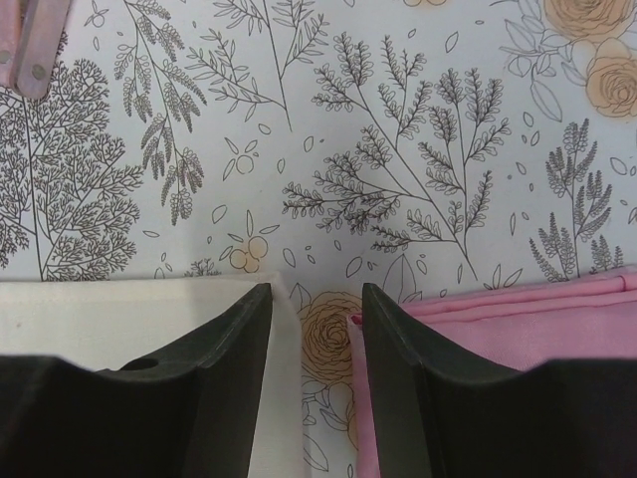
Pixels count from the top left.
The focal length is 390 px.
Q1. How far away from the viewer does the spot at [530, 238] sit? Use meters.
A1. 0.163 meters

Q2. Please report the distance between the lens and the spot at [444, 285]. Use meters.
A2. 0.164 meters

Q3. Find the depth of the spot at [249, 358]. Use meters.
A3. 0.104 meters

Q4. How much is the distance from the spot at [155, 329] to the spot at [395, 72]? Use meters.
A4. 0.153 meters

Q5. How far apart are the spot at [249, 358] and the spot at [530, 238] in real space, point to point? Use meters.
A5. 0.127 meters

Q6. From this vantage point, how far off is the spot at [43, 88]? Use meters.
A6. 0.175 meters

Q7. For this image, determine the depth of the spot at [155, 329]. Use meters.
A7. 0.169 meters

